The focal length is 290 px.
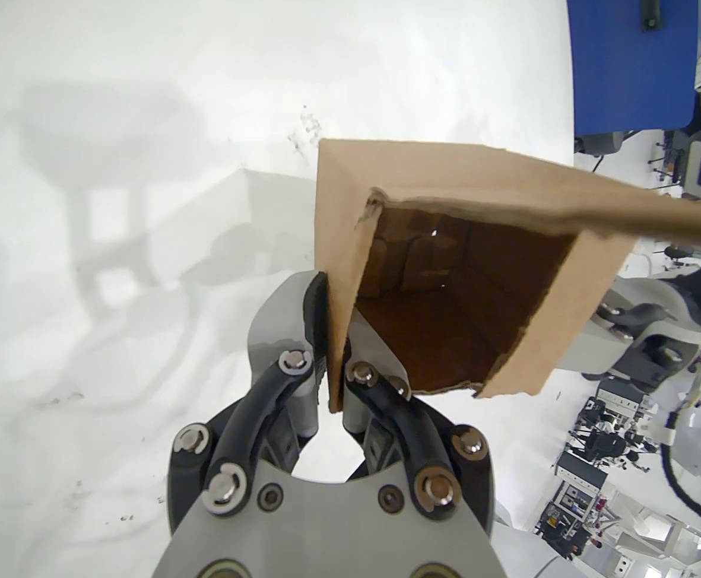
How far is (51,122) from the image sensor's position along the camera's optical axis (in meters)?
0.098

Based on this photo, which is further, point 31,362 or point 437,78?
point 437,78

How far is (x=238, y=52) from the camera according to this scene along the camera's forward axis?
5.34 inches

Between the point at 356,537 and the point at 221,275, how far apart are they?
13.9 cm

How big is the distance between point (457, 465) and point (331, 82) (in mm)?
199

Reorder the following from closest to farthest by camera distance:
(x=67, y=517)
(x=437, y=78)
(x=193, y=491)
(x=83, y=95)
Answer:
(x=193, y=491), (x=83, y=95), (x=67, y=517), (x=437, y=78)

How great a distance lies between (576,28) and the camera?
1.242ft

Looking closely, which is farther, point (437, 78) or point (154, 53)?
point (437, 78)

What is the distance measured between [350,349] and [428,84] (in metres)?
0.222

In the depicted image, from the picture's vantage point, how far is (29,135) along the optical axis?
0.309ft

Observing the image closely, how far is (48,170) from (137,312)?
7.0 cm

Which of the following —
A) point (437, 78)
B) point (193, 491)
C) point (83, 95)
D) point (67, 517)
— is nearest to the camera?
point (193, 491)

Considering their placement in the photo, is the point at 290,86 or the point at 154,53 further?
the point at 290,86

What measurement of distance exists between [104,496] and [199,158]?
19.4 cm

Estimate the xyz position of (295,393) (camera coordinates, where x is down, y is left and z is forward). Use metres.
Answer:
(0.030, 0.016, 0.081)

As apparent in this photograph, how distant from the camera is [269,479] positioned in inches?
2.33

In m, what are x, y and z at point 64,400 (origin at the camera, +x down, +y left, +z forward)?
(0.054, 0.138, 0.118)

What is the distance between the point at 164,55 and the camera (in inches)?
4.60

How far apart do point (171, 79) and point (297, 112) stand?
2.56 inches

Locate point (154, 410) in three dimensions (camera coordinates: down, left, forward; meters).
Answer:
(0.069, 0.110, 0.147)

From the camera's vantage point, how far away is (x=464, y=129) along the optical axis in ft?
0.850

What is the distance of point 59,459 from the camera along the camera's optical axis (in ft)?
0.395

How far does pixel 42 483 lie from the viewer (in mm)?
116
